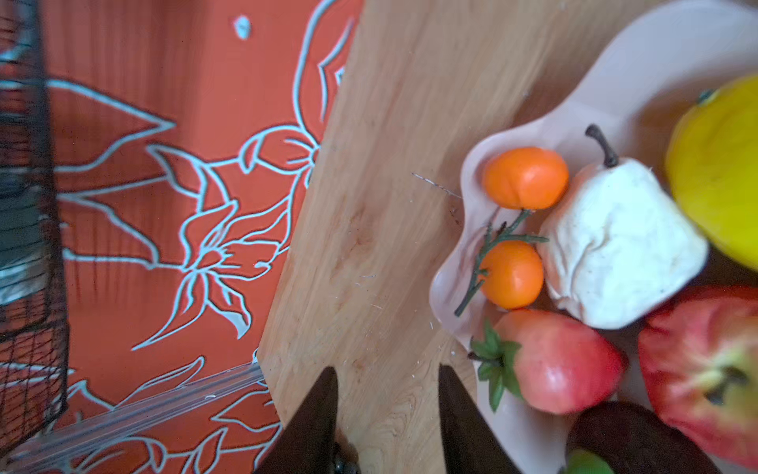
If the apple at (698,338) gets towed away from the middle of the image, which side goes last, left or right? Answer: left
In an unaltered print of this photo, which half, right or left, should you tell a friend to check for the apple? Answer: right
